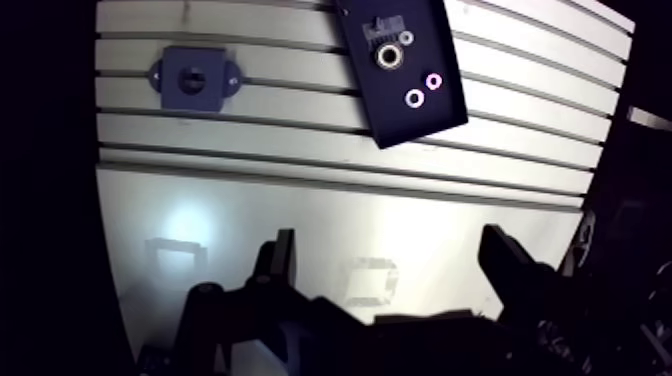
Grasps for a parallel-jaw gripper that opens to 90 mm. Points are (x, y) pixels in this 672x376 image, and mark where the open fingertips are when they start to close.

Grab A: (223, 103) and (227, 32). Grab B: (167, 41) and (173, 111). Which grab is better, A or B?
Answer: B

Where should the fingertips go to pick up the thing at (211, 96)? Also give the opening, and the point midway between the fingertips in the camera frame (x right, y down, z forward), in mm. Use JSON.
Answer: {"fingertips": [[195, 113], [202, 41]], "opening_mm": 90, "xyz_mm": [-149, -138, 434]}

